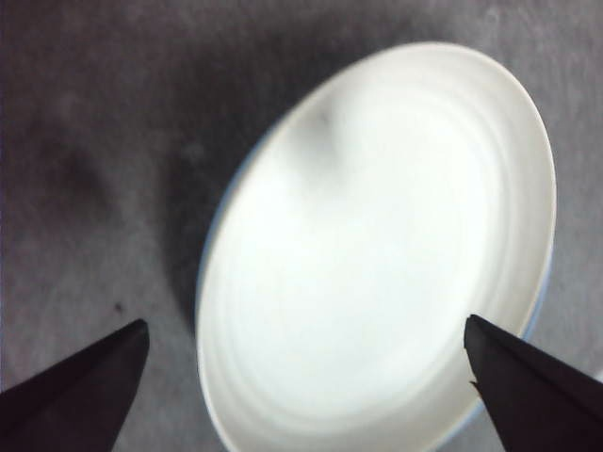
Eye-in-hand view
How far off is the white plate at pixel (x=378, y=255) from whoever took this picture? If it isn't there, say 'not visible'.
=> 8.3 in.
What's the distance to the spot at (x=206, y=289) from the camera position?
=> 5.9 in.
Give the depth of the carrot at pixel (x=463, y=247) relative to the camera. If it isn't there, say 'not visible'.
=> not visible
